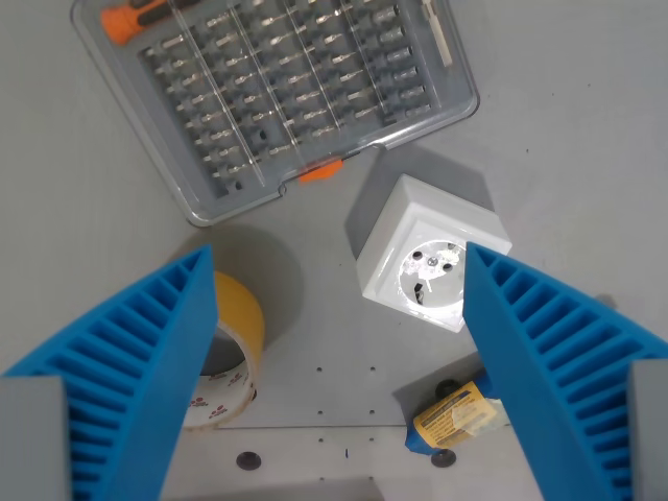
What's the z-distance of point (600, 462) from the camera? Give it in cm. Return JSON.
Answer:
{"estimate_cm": 9.2}
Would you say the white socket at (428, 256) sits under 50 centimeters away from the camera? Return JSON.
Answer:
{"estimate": true}
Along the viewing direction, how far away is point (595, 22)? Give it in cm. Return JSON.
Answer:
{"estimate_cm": 33.0}
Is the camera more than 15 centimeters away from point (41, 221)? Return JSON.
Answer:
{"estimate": true}
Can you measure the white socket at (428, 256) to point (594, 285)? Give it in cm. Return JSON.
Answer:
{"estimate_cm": 12.2}
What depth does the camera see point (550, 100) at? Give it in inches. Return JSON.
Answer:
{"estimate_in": 13.7}
